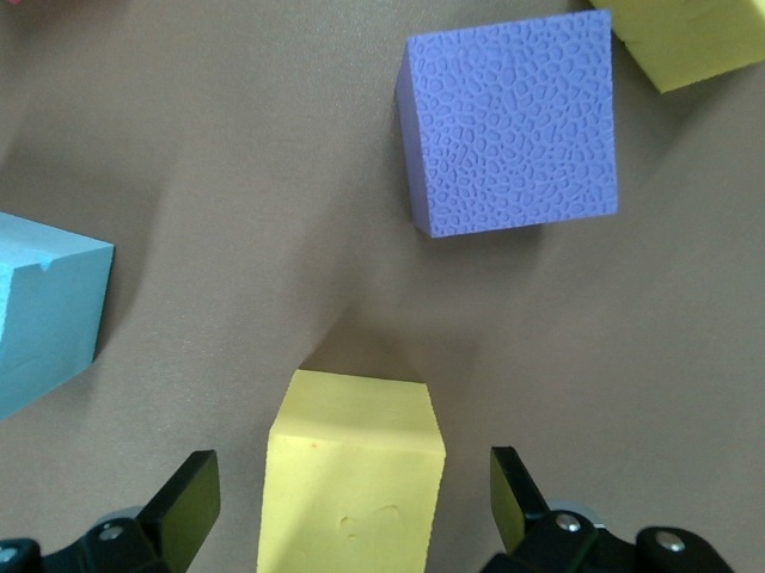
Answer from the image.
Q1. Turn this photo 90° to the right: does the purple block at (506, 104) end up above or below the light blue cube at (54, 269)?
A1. below

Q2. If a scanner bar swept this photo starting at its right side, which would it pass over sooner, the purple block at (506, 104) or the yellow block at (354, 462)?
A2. the purple block

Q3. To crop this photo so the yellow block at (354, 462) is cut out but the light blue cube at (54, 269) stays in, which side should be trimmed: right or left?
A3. right

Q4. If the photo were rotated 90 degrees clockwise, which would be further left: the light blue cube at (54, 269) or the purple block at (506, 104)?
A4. the light blue cube

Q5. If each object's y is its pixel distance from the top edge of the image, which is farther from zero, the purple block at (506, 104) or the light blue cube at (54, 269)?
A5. the light blue cube

